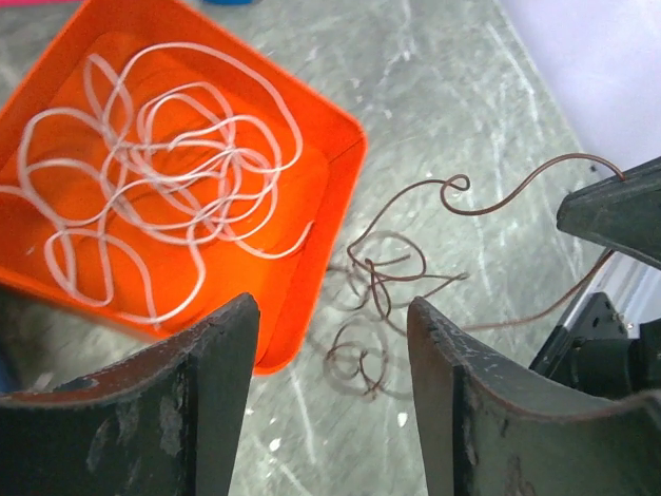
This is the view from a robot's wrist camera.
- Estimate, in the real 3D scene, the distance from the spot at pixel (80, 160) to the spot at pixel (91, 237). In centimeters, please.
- 4.7 centimeters
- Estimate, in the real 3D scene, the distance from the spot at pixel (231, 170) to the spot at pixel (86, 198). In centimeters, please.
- 9.2 centimeters
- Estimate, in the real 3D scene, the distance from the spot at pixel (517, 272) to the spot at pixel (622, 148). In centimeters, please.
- 28.7 centimeters
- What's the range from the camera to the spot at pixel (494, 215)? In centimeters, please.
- Roughly 45.7 centimeters from the viewpoint.
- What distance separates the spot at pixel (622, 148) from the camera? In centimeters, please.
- Approximately 58.8 centimeters.
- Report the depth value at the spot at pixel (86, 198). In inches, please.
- 10.9 inches or so.
